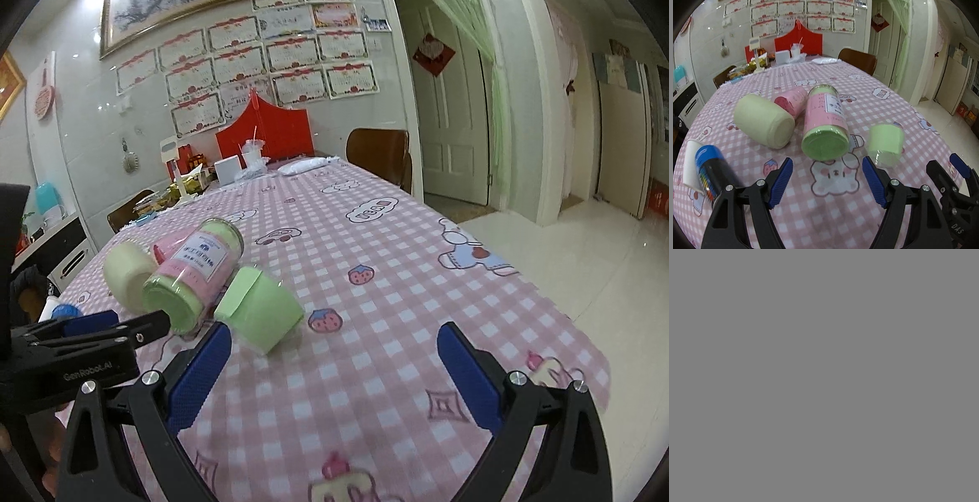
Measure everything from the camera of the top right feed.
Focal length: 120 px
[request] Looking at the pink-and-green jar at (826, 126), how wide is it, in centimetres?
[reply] 5.8
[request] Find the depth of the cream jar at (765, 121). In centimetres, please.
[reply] 14.9
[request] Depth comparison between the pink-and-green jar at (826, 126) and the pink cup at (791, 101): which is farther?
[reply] pink cup
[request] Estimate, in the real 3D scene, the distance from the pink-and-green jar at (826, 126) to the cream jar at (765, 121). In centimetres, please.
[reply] 8.7
